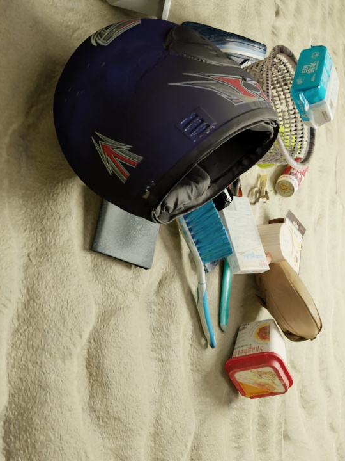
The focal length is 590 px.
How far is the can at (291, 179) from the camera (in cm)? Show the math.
Edge pixels: (305, 167), (289, 197)
Actual span: about 8.6 cm
Span in pixels = sqrt((305 - 289)^2 + (197 - 167)^2) = 34 px
Depth = focal length * actual span / span in pixels = 590 * 8.6 / 34 = 149.2 cm
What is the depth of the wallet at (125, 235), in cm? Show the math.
Edge pixels: (96, 225), (155, 245)
Actual span: about 9.4 cm
Span in pixels = sqrt((155 - 96)^2 + (245 - 225)^2) = 62 px
Depth = focal length * actual span / span in pixels = 590 * 9.4 / 62 = 89.5 cm
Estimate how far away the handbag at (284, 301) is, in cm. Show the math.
Edge pixels: (266, 271), (316, 337)
Actual span: about 17.6 cm
Span in pixels = sqrt((316 - 266)^2 + (337 - 271)^2) = 83 px
Depth = focal length * actual span / span in pixels = 590 * 17.6 / 83 = 125.1 cm
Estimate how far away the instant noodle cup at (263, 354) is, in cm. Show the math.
Edge pixels: (258, 320), (258, 398)
Actual span: about 15.3 cm
Span in pixels = 398 - 320 = 78 px
Depth = focal length * actual span / span in pixels = 590 * 15.3 / 78 = 115.7 cm
